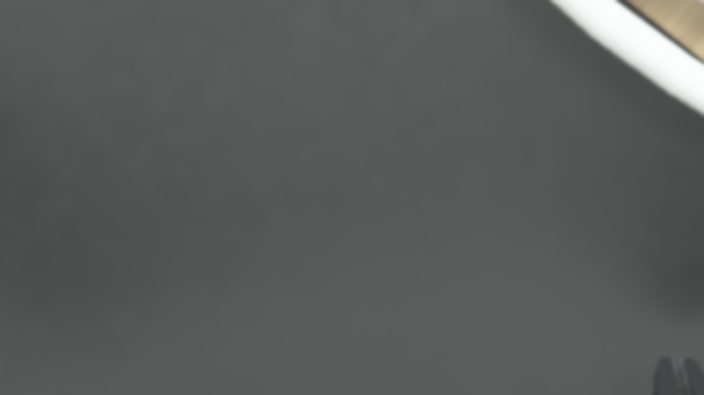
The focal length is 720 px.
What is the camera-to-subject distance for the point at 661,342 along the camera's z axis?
146 millimetres

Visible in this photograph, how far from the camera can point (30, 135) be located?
0.612 feet

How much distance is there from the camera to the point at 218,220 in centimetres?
17.7

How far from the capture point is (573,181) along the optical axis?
138 mm

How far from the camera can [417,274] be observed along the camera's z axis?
16.3 cm

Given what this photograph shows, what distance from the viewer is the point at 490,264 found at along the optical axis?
0.506 ft
